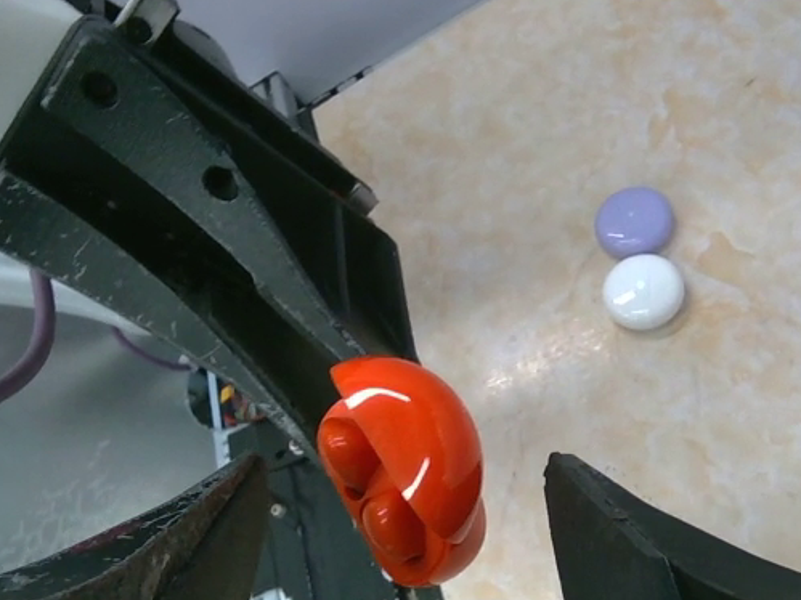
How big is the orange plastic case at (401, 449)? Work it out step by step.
Physical size ≈ 5.1 cm
Endpoints: (352, 360), (465, 565)
Size in pixels = √((465 - 352)² + (565 - 360)²) = 234 px
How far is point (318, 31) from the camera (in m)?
0.61
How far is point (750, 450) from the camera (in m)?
0.35
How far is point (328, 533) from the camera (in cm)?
44.6
